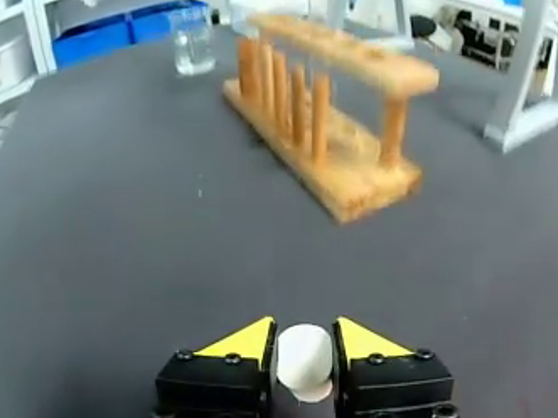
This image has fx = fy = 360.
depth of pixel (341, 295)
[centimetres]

17.9 centimetres

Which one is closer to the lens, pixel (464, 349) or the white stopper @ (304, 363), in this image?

the white stopper @ (304, 363)

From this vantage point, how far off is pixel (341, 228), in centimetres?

21.6 centimetres

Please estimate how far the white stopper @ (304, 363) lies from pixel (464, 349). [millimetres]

86 millimetres

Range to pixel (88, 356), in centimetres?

15.6 centimetres

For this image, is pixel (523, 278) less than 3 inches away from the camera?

no

